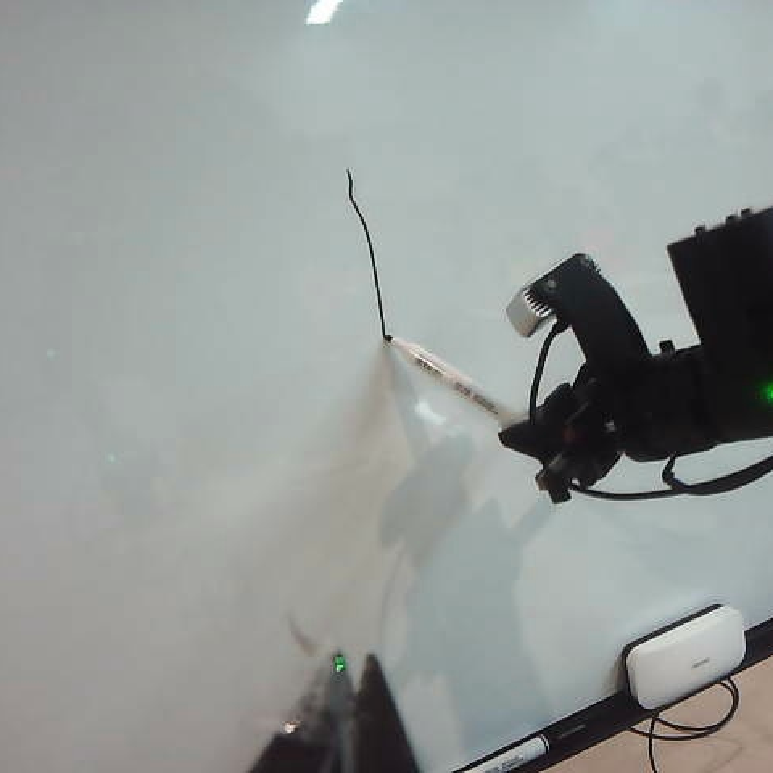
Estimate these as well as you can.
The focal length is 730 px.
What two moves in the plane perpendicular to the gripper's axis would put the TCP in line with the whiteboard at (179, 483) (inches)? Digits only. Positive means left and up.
[6.4, -8.8]
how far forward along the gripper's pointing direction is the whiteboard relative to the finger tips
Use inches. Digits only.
13.6
